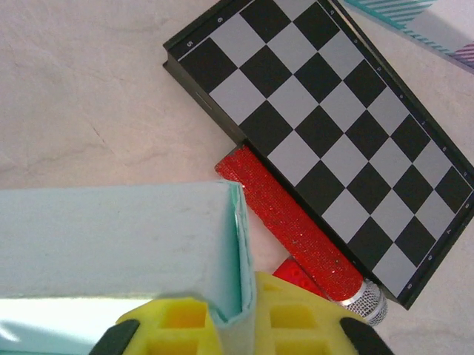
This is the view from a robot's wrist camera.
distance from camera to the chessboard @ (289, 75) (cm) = 28.7
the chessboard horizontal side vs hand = right
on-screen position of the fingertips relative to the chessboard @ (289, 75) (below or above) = below
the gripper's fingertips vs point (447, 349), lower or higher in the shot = higher
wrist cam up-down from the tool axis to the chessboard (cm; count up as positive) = 3.7
